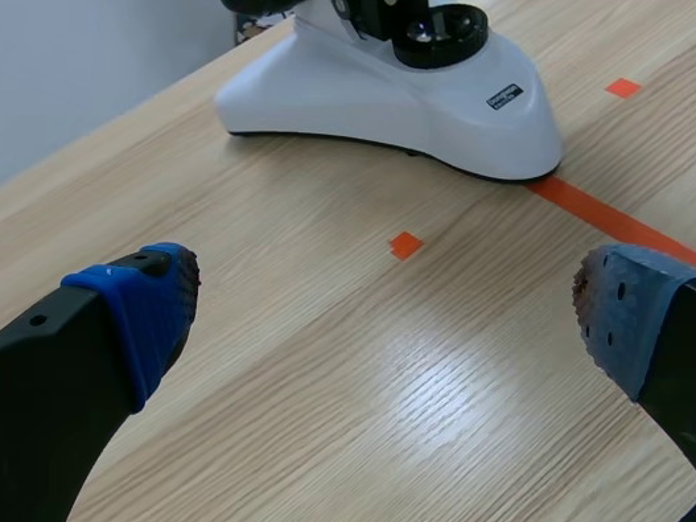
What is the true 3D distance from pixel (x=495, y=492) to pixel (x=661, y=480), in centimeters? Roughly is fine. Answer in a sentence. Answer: The vector from pixel (x=495, y=492) to pixel (x=661, y=480) has a length of 7 cm.
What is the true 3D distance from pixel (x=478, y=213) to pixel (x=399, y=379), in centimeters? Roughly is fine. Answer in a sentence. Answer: The vector from pixel (x=478, y=213) to pixel (x=399, y=379) has a length of 13 cm.
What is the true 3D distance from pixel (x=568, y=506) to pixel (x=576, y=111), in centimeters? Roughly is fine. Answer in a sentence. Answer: The vector from pixel (x=568, y=506) to pixel (x=576, y=111) has a length of 29 cm.
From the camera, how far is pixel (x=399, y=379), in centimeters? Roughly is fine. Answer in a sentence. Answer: Looking through the camera, pixel (x=399, y=379) is about 29 cm away.
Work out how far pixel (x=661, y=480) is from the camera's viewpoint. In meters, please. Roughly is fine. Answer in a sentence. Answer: Measured from the camera, pixel (x=661, y=480) is 0.23 m away.
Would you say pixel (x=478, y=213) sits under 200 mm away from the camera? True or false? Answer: false
